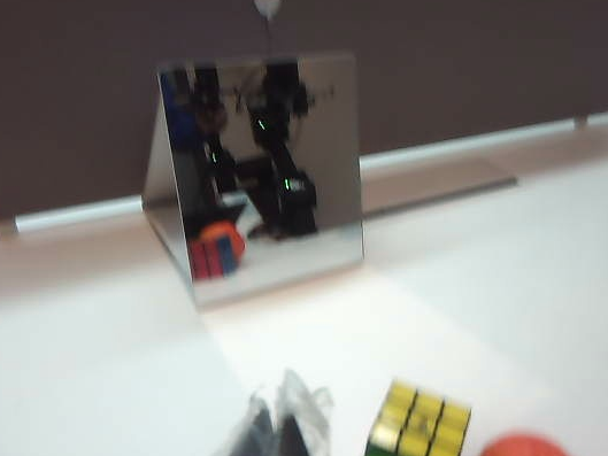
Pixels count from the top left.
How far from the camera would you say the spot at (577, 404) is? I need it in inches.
Roughly 17.2 inches.

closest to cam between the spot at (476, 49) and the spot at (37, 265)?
I'd say the spot at (37, 265).

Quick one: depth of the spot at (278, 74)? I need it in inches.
Somewhere near 19.3 inches.

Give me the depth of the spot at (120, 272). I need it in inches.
The depth is 22.0 inches.

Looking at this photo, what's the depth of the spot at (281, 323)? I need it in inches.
Its depth is about 19.9 inches.

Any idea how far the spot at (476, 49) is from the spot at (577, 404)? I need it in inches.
The distance is about 21.7 inches.

